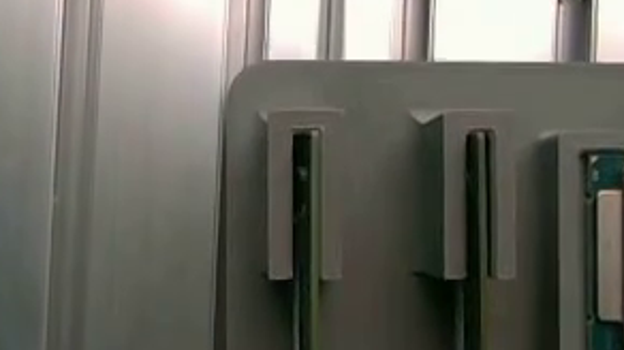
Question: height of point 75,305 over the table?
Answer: It's 0.0 centimetres up.

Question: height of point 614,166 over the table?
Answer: Its height is 2.0 centimetres.

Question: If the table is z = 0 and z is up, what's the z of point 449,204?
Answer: It's 2.9 centimetres up.

